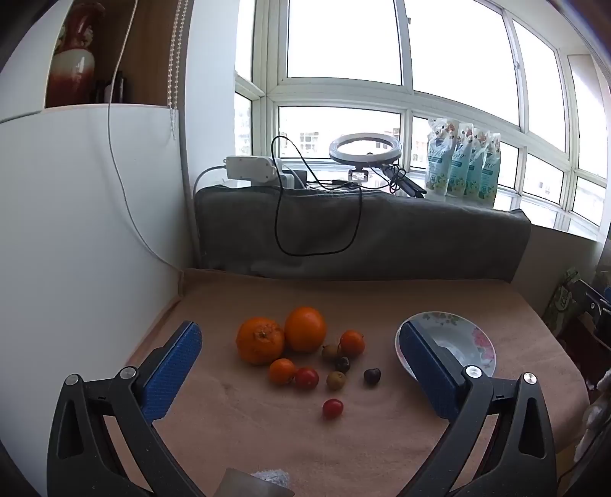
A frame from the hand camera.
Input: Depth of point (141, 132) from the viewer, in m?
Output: I'd estimate 0.280m.
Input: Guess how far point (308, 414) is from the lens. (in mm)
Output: About 239mm from the camera.
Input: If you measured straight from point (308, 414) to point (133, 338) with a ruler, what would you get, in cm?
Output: Straight line: 29.7cm.
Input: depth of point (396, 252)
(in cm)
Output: Close to 43.7cm.
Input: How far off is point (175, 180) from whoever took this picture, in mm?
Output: Depth: 409mm.
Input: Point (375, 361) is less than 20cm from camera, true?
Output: no
